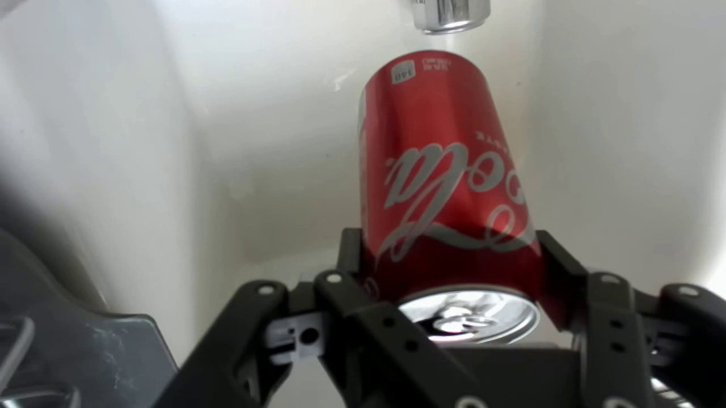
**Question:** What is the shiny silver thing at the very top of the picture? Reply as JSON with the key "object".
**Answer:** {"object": "cylindrical metal fitting"}

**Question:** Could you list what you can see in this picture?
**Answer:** I can see a red Coca-Cola can, a black gripper, a shiny metal fitting, a white basin-like surface and part of a dark grey object.

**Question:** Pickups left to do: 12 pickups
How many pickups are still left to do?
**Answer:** There are 12 pickups left to do.

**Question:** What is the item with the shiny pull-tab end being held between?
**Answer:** The black gripper's fingers

**Question:** For this image, determine the depth of the red can at (434,170). Use centimeters. No need to be exact. Answer in JSON.
**Answer:** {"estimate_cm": 14}

